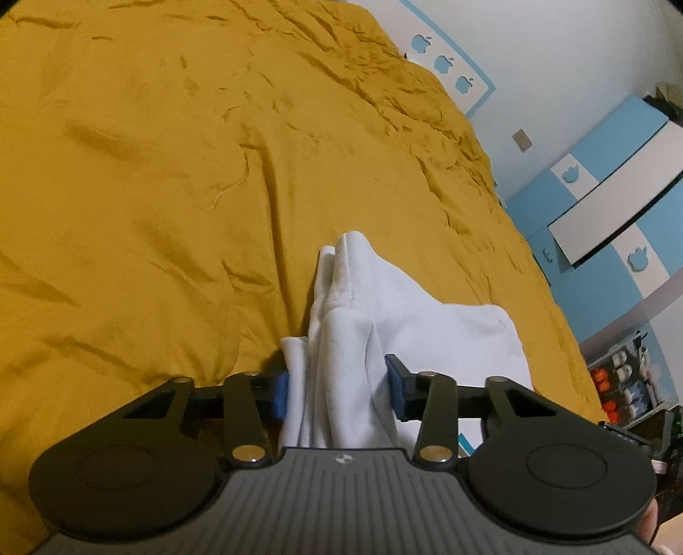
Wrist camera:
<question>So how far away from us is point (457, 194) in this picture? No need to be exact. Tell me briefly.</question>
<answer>I'd estimate 583 mm.</answer>
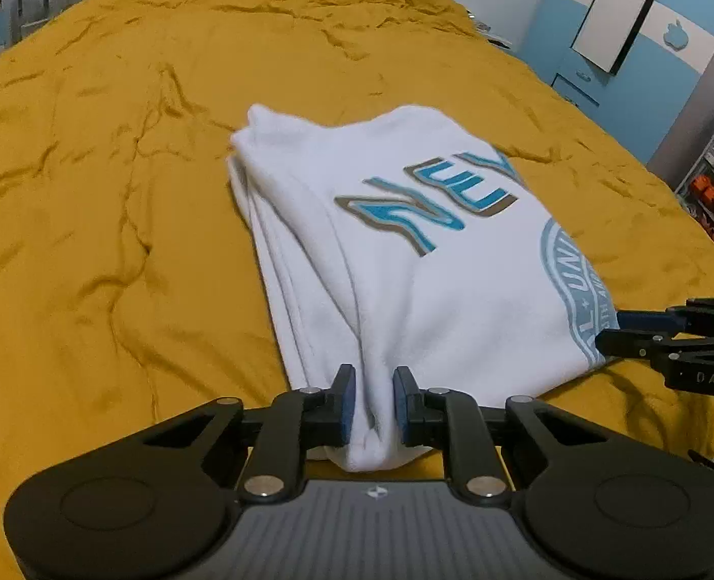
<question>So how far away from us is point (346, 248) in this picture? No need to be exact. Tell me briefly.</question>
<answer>I'd estimate 196 mm.</answer>
